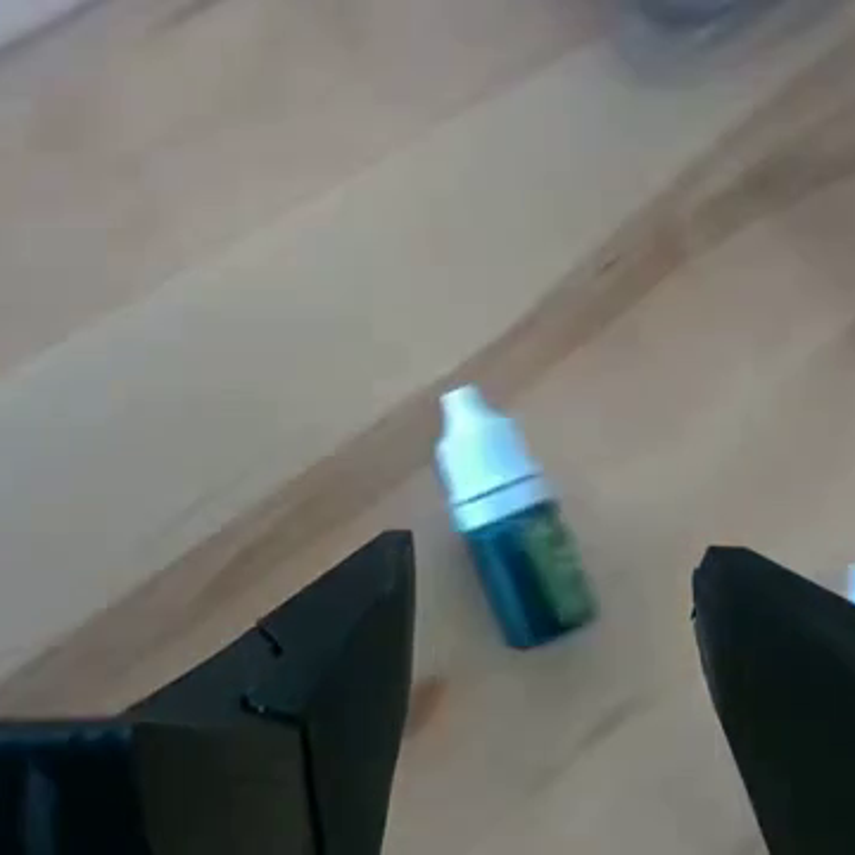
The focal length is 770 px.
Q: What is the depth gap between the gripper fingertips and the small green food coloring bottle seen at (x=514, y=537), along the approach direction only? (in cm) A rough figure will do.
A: Roughly 3 centimetres ahead of the tips.
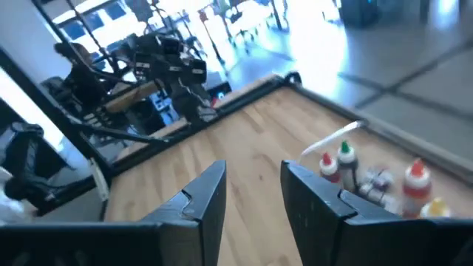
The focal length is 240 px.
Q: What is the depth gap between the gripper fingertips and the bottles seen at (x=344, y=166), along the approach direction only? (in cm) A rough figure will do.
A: Roughly 28 centimetres ahead of the tips.
